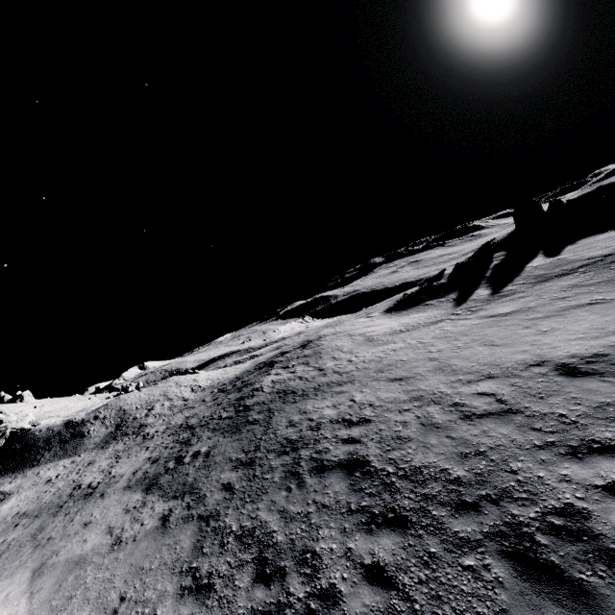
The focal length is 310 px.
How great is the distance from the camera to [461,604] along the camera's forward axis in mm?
4281

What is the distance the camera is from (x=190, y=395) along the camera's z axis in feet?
99.0

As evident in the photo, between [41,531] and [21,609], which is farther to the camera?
[41,531]

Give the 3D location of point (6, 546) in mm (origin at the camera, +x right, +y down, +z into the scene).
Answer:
(-12284, 9737, 12539)

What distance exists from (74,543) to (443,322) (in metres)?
19.5

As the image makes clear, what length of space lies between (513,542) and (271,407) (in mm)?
11026

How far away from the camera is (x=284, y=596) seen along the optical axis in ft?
17.8

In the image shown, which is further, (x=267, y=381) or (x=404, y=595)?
(x=267, y=381)

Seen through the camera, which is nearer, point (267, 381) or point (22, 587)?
point (22, 587)

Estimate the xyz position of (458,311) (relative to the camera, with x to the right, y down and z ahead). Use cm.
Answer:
(1004, 29, 2039)

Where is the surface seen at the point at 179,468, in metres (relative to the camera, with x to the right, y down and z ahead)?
(-5.22, 6.55, 12.52)

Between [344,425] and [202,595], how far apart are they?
566 cm

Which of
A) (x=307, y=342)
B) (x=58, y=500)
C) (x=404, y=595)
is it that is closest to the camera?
(x=404, y=595)

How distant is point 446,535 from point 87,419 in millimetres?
34114

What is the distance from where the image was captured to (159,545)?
810 centimetres

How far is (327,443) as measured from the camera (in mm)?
9602

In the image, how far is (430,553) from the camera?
5.12 m

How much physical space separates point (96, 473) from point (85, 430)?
12.5 metres

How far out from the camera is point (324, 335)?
1048 inches

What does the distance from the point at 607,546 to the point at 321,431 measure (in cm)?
732

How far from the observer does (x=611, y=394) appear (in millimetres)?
6949

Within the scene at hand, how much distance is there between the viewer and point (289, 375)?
18.7 metres

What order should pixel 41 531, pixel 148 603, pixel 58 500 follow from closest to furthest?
pixel 148 603 < pixel 41 531 < pixel 58 500
